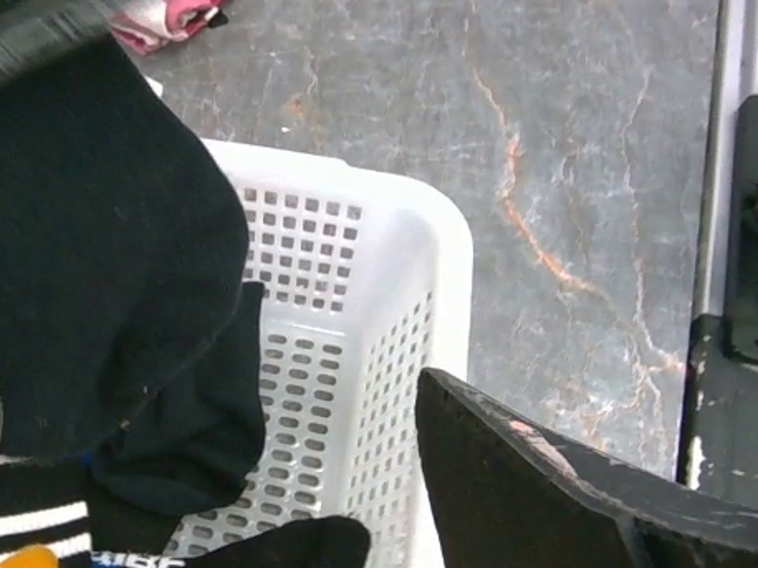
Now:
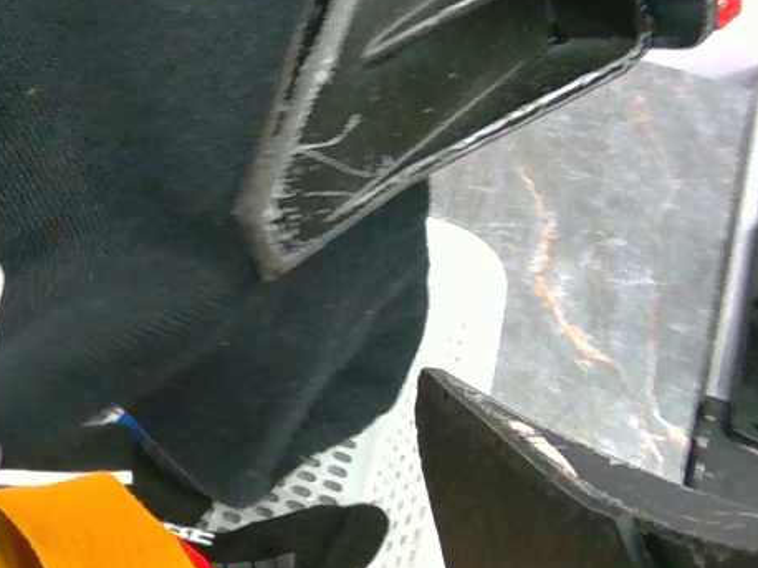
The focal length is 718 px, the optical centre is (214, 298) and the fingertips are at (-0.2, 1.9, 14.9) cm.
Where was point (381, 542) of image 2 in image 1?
[364, 562]
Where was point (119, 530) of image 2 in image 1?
out of view
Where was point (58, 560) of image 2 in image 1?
out of view
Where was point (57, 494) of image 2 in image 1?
out of view
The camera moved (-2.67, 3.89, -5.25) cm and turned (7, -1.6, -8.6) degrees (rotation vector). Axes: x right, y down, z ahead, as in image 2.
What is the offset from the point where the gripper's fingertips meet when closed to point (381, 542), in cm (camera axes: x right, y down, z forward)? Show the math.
Same point in image 1: (364, 562)
Lens distortion: small
With the camera's turn undone = (364, 562) rotated by (-7, 1.6, 8.6) degrees = (343, 691)
Disparity in y = 691 - 542 = 149 px
Pixels from centre = 691 - 298 = 393 px
Depth = (focal length * move down - pixels from centre * move ahead) / disparity = (718 * 3.89 - 393 * (-5.25)) / 149 = (2793.02 - (-2063.25)) / 149 = 4856.27 / 149 = 32.6 cm
Right of the camera = (x - centre x) * depth / focal length = (381 - 214) * 32.6 / 718 = 7.6 cm
Down from the camera = (y - centre y) * depth / focal length = (542 - 298) * 32.6 / 718 = 11.1 cm
From the fingertips = (right, down, depth) - fingertips = (7.6, 11.1, 32.6) - (-0.2, 1.9, 14.9) = (7.8, 9.2, 17.7) cm
Is that point where the fingertips would close? no
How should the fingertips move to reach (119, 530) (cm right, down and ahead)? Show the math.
Same point in image 1: out of view, so can't triangulate
Estimated depth ≈ 25.8 cm
Right of the camera = (x - centre x) * depth / focal length = (119 - 214) * 25.8 / 718 = -3.4 cm
Down from the camera = (y - centre y) * depth / focal length = (530 - 298) * 25.8 / 718 = 8.3 cm
From the fingertips = (right, down, depth) - fingertips = (-3.4, 8.3, 25.8) - (-0.2, 1.9, 14.9) = (-3.2, 6.4, 10.9) cm
Is that point where the fingertips would close? no
